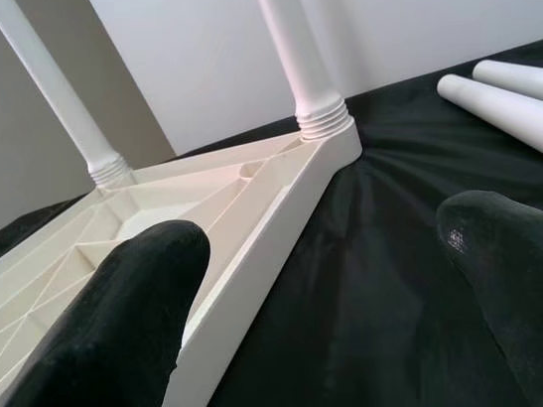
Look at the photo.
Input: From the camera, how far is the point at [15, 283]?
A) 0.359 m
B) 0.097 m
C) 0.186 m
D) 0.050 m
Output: A
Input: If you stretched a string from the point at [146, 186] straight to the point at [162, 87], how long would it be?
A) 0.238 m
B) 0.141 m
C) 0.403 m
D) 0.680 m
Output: B
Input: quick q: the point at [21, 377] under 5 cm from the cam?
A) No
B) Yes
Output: A
